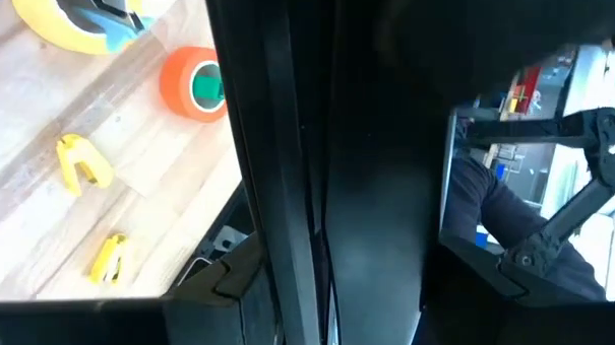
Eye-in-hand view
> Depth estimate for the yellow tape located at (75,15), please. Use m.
0.19 m
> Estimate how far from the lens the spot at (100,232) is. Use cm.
26 cm
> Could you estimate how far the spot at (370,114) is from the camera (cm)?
6 cm
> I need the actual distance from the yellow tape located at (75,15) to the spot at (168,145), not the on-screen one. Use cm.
12 cm
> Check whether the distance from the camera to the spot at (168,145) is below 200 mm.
no
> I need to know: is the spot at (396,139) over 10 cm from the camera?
no
